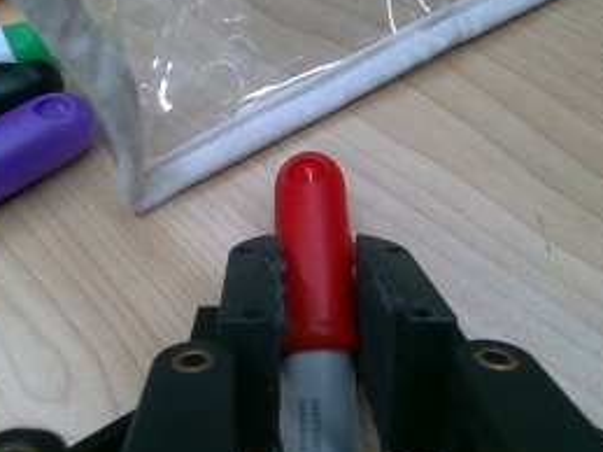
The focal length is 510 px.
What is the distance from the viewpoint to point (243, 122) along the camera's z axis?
13.3 centimetres

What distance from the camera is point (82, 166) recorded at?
129 millimetres

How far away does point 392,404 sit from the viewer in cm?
7.2

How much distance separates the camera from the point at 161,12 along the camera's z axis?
0.16 metres

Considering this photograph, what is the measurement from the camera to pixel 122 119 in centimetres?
10.0

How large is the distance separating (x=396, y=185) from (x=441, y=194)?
0.44 inches

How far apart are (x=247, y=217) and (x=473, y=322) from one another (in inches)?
2.26

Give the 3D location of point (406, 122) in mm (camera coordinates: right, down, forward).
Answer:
(28, -28, 139)

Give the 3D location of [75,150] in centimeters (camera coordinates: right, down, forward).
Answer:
(-5.7, -1.9, 12.4)

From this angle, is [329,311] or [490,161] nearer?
[329,311]

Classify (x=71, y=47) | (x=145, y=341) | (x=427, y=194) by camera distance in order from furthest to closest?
(x=427, y=194)
(x=145, y=341)
(x=71, y=47)

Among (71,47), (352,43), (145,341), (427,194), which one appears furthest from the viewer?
(352,43)

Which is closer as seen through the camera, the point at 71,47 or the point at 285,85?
the point at 71,47

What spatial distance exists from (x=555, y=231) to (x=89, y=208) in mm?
114

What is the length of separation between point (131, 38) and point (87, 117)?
0.04 meters

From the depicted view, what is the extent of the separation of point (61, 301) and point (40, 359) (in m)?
0.01

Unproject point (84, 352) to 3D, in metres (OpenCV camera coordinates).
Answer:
(-0.047, 0.028, 0.106)

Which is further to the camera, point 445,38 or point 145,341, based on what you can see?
point 445,38

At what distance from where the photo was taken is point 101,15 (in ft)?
0.51

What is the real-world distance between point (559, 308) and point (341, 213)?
0.189ft

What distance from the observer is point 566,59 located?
153 mm

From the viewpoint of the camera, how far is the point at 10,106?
0.405 feet

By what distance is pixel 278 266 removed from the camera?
0.09m
